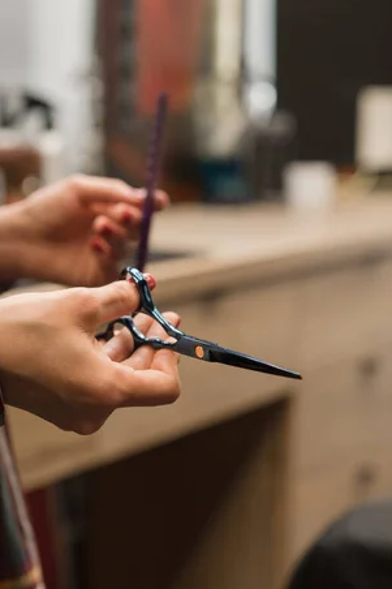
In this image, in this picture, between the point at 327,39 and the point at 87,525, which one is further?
the point at 327,39

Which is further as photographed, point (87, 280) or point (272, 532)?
point (272, 532)

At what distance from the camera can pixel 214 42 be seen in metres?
2.38

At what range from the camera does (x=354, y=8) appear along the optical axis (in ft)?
8.76

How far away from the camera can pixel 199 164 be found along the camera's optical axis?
2.36 meters

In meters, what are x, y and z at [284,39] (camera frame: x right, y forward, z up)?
(0.22, 2.62, 0.64)

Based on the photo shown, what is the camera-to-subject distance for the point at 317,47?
2.66 metres

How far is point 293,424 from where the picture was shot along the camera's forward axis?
1.76 m

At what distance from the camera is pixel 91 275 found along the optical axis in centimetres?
98

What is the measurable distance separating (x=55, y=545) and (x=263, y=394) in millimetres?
586

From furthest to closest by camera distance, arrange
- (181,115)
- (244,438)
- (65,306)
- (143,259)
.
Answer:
(181,115) > (244,438) > (143,259) > (65,306)

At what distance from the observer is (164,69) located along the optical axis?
7.28 feet

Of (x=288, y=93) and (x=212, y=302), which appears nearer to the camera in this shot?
(x=212, y=302)

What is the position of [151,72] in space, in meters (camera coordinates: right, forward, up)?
(-0.09, 2.16, 0.46)

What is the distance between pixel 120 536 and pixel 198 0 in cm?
118

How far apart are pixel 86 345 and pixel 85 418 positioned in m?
0.04

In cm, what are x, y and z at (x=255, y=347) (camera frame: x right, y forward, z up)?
(9, 162, -8)

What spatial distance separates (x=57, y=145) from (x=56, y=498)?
0.67m

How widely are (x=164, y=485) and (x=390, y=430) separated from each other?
511mm

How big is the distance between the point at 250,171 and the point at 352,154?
0.55 meters

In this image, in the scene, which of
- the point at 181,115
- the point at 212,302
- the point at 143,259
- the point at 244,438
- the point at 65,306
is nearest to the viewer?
the point at 65,306

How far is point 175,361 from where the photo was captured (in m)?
0.64

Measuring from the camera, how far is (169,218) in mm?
2094
